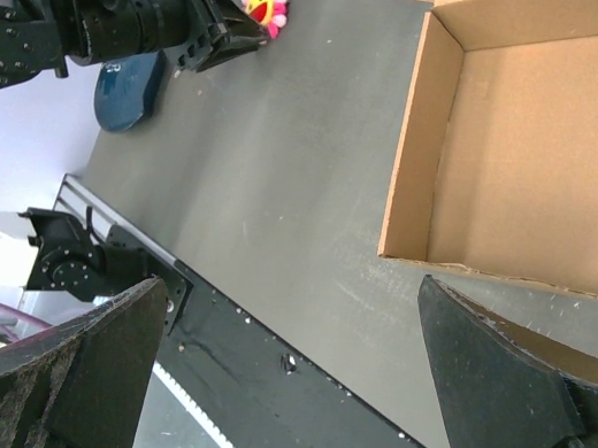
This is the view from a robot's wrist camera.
Between point [40, 375] and point [321, 441], the more distant from the lens is point [321, 441].
Point [169, 134] has a depth from the camera of six hundred one millimetres.
The camera is separated from point [309, 233] by four hundred twenty-nine millimetres.
From the lens, point [381, 387] is about three hundred fifty-eight millimetres away.
Point [464, 358] has a depth from the camera of one hundred ten millimetres.
